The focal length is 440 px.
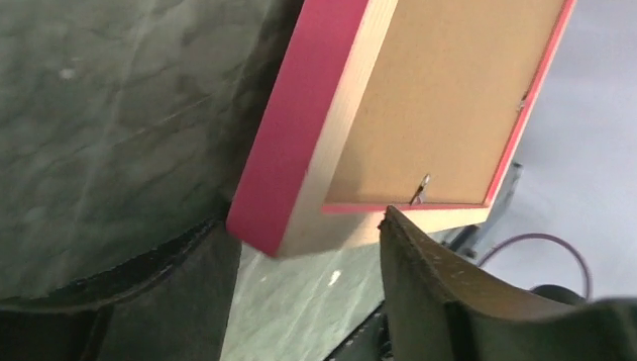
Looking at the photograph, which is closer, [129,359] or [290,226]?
[129,359]

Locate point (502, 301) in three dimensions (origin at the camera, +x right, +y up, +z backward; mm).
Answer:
(30, -20, -72)

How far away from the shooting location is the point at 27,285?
0.103 meters

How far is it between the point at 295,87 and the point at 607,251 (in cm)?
64.4

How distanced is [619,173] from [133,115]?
2.072 feet

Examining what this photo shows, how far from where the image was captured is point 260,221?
0.126 m

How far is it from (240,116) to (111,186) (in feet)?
0.144

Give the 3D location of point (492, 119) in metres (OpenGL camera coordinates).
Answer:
(0.122, 0.043, -0.302)

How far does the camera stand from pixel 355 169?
169 mm

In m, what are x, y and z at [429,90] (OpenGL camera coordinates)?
(0.053, 0.043, -0.203)

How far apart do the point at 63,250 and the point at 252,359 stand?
0.412 feet

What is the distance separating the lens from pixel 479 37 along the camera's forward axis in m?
0.233

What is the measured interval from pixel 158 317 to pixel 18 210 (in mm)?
41

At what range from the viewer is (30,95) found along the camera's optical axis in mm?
87

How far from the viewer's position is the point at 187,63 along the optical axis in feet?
0.370

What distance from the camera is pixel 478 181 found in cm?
32.5

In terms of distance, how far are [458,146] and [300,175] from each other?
17.1cm

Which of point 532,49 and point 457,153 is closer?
point 457,153

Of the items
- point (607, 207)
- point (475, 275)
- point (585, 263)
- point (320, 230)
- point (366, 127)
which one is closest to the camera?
point (475, 275)

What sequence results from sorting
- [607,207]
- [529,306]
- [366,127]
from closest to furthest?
[529,306] → [366,127] → [607,207]

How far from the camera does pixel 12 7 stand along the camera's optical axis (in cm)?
7.8

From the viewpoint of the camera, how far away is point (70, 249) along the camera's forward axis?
0.108 m
